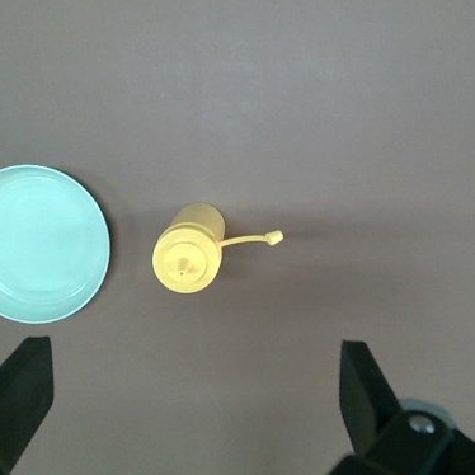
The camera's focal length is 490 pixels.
measured fingertip distance to the yellow squeeze bottle at x=188, y=247 (cm) ... 28
